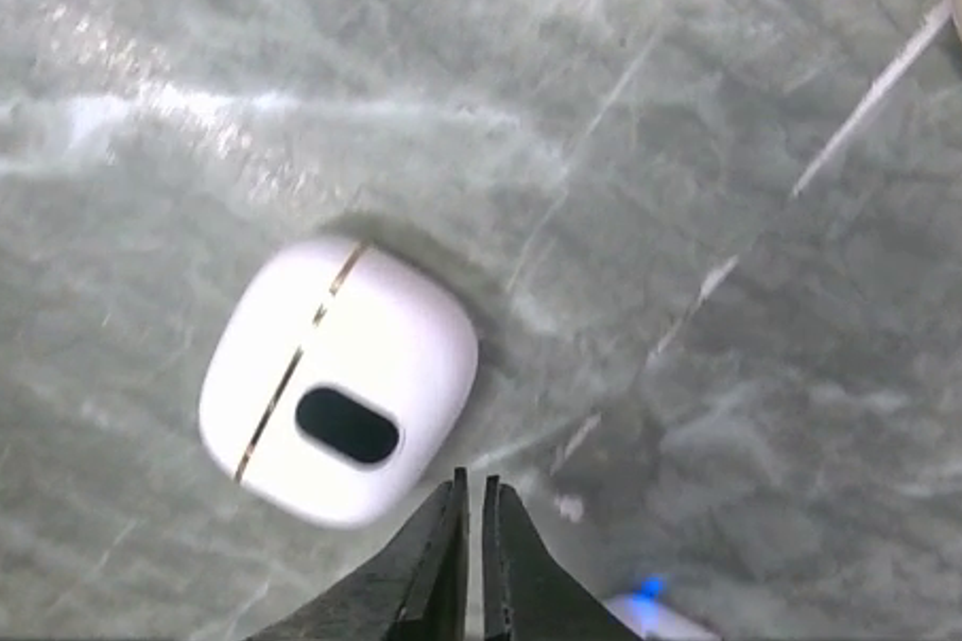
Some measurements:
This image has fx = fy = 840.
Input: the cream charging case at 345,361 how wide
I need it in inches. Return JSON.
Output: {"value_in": 1.7}
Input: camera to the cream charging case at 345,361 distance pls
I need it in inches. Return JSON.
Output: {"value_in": 5.7}
